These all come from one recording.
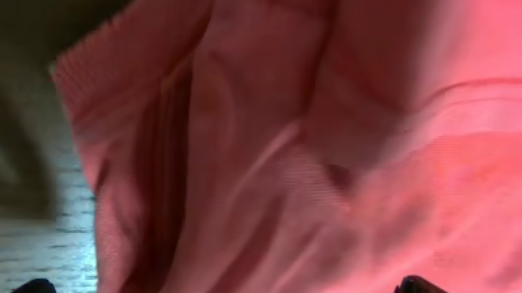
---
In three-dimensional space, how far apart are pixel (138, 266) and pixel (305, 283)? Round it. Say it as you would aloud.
two inches

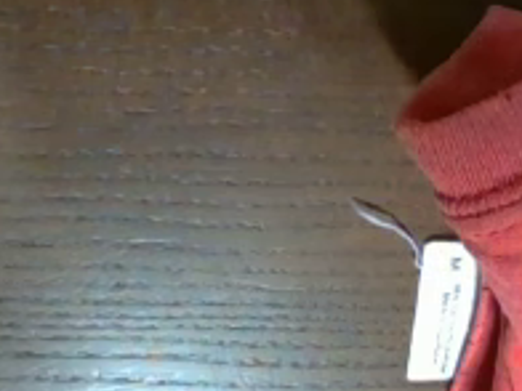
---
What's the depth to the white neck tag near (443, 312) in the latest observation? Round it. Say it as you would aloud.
seven inches

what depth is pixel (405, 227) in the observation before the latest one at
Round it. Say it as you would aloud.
five inches

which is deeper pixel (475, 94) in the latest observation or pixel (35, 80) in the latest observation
pixel (35, 80) in the latest observation

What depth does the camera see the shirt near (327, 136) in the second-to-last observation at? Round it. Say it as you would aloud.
four inches

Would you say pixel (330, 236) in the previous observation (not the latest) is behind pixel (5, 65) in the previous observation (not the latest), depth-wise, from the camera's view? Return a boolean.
true

